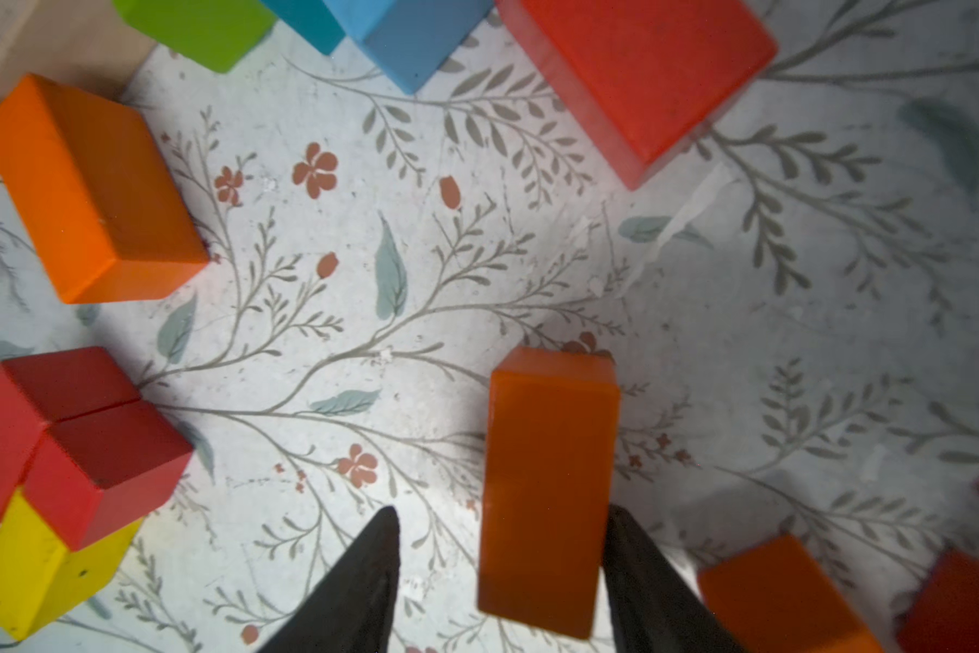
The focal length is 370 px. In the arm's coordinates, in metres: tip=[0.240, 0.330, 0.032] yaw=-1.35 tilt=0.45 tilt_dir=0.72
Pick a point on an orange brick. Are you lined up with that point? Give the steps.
Orange brick: pixel (549, 480)
Spot straight below the gripper: (508, 529)
Offset right in the image ~ 0.011 m
Offset up in the image ~ 0.018 m
Image right, in the arm's axes = (cos(yaw), sin(yaw)) = (cos(-1.35), sin(-1.35)) = (0.219, -0.976)
Image up, in the arm's axes = (-sin(yaw), cos(yaw)) = (0.976, 0.219)
Move = offset right * image right + offset up * image up = 0.011 * (0.219, -0.976) + 0.018 * (0.976, 0.219) = (0.020, -0.007) m
Target = tip + move = (0.240, 0.330) + (0.020, -0.007) = (0.260, 0.323) m
Distance to move = sqrt(0.020**2 + (-0.007)**2) = 0.021 m
Lined up (within 0.02 m)? 0.021 >= 0.02, so no
